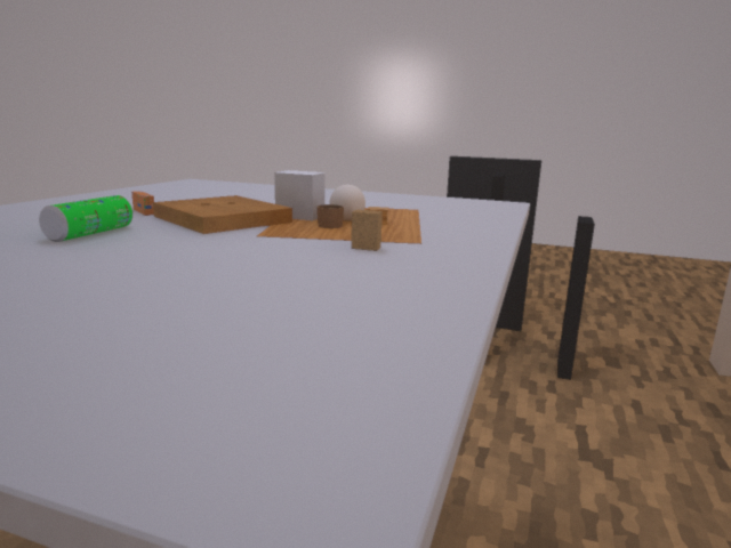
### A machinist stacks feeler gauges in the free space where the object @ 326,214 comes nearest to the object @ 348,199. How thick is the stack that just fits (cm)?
0.9 centimetres.

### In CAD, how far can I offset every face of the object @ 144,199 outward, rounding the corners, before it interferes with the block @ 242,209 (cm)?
2.3 centimetres.

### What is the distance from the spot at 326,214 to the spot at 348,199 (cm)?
6.5 centimetres.

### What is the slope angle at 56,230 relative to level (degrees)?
89 degrees.

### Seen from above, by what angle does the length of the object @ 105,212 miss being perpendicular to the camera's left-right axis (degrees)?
19 degrees.

